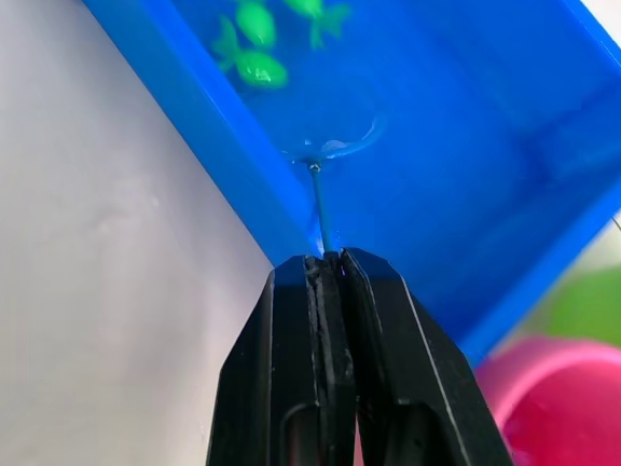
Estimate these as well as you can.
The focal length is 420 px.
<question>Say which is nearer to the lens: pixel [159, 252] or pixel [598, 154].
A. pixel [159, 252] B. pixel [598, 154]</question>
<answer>A</answer>
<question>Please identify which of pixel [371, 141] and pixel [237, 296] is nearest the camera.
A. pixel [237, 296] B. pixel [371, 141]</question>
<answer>A</answer>
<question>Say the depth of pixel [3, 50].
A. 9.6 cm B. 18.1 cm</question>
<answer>B</answer>
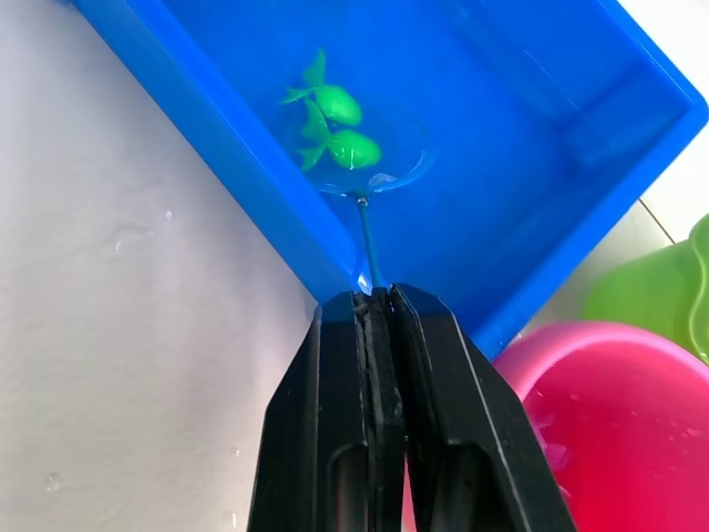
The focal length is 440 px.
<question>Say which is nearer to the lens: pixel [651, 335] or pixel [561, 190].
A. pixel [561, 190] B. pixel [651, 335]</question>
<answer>B</answer>
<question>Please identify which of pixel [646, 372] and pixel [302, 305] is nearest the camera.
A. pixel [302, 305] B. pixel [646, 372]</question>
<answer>B</answer>
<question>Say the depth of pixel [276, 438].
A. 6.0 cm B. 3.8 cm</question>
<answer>A</answer>
